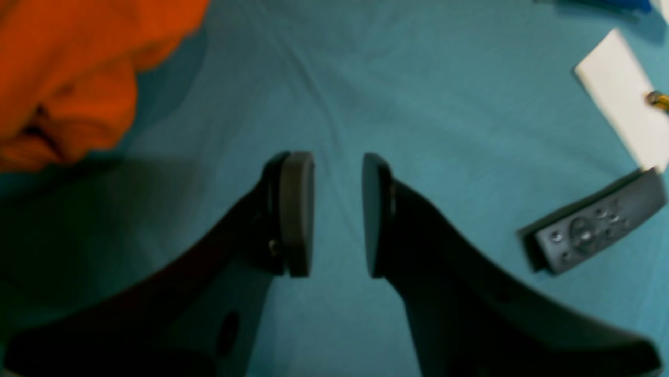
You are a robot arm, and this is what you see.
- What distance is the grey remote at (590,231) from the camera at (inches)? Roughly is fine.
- 9 inches
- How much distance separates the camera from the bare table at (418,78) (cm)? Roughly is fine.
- 23 centimeters
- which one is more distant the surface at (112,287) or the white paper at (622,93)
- the white paper at (622,93)
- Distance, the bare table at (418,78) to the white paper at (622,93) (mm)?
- 214 millimeters
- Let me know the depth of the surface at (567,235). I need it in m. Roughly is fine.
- 0.23 meters
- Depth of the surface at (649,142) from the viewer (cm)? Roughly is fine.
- 27 centimeters
